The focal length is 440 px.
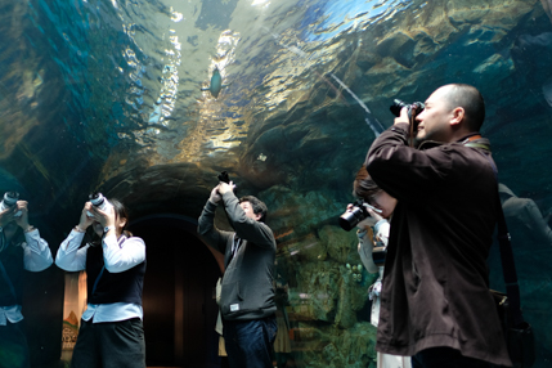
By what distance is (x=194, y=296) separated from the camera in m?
13.1

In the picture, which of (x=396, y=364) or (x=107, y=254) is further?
(x=396, y=364)

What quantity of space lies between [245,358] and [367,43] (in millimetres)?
4331

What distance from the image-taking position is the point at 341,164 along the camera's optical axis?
273 inches

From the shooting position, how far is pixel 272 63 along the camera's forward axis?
6.53 metres

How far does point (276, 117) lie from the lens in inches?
290

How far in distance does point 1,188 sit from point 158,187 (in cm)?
585

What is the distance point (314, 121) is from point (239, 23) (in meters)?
1.95

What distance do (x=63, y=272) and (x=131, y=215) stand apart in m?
5.32

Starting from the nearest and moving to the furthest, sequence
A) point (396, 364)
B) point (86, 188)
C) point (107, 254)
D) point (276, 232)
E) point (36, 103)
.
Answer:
point (107, 254) → point (396, 364) → point (36, 103) → point (86, 188) → point (276, 232)

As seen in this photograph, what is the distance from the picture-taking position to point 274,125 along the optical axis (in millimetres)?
7466

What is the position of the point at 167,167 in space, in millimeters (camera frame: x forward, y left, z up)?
(8612, 2154, 321)

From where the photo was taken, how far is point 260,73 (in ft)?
22.1

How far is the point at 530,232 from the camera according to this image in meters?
4.72

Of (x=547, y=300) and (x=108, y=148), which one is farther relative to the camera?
(x=108, y=148)

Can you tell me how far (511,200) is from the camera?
4762 mm

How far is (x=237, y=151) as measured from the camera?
8233 mm

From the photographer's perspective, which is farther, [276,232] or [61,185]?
[276,232]

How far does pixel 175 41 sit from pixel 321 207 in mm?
3474

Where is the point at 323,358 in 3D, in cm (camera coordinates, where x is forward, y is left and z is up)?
(657, -67, -252)

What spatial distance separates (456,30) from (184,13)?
325 centimetres

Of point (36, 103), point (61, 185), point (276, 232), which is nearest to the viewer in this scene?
point (36, 103)

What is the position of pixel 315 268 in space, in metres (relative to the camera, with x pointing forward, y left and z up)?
(7.24, -0.63, -1.35)
